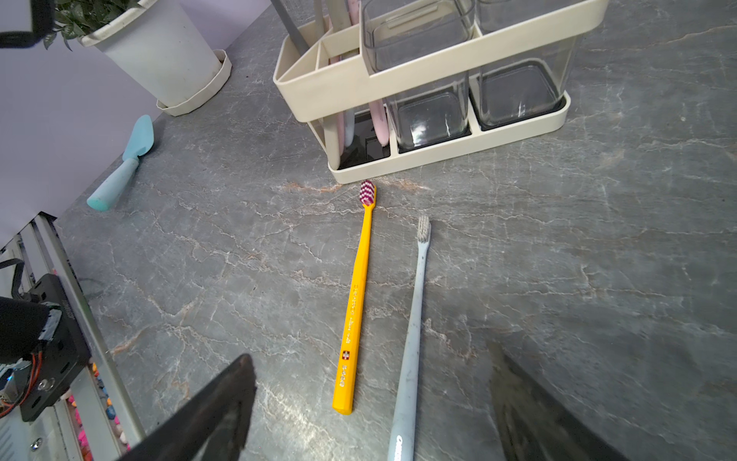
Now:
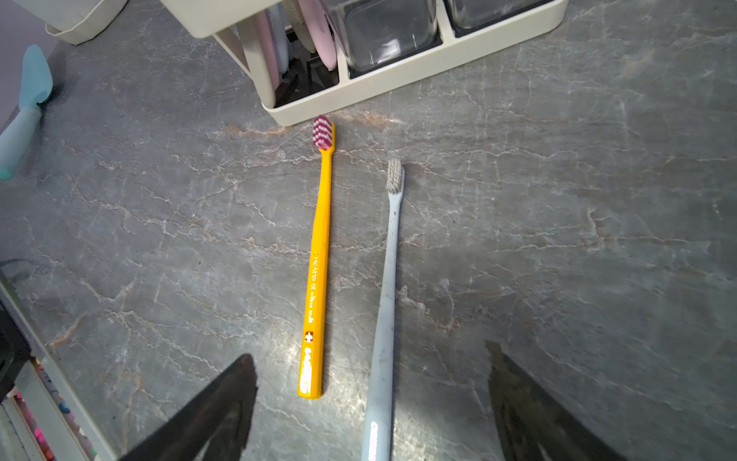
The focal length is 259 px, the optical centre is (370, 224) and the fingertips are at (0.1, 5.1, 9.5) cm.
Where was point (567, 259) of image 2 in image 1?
[565, 304]
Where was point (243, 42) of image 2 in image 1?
[324, 122]
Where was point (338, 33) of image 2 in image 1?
[393, 120]
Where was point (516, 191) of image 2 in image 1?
[522, 247]
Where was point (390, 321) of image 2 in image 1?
[416, 347]
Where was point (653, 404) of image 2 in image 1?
[648, 436]
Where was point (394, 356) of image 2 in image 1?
[419, 378]
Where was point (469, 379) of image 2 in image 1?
[484, 404]
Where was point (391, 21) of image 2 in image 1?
[433, 115]
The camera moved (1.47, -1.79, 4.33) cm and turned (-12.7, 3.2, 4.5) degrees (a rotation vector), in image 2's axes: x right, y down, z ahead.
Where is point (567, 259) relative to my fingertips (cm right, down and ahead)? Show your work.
Match in image 1: (565, 304)
Lens distortion: small, but non-square pixels can throw off triangulation
Depth ≈ 14.1 cm
Right of the camera = (x - centre x) * depth / focal length = (567 - 370) * 14.1 / 259 = 10.7 cm
Down from the camera = (y - centre y) * depth / focal length = (259 - 224) * 14.1 / 259 = 1.9 cm
Offset = (right, down, depth) - fingertips = (10.7, 1.9, 14.1) - (0.1, 5.1, 9.5) = (10.6, -3.2, 4.6) cm
Would the fingertips close on that exact spot? no
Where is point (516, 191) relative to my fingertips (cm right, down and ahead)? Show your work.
Match in image 1: (522, 247)
Lens distortion: small, but non-square pixels can throw off triangulation
Depth ≈ 15.7 cm
Right of the camera ≈ 8.9 cm
Down from the camera ≈ -1.8 cm
Offset = (right, down, depth) - fingertips = (8.9, -1.8, 15.7) - (0.1, 5.1, 9.5) = (8.8, -6.9, 6.2) cm
Would the fingertips close on that exact spot? no
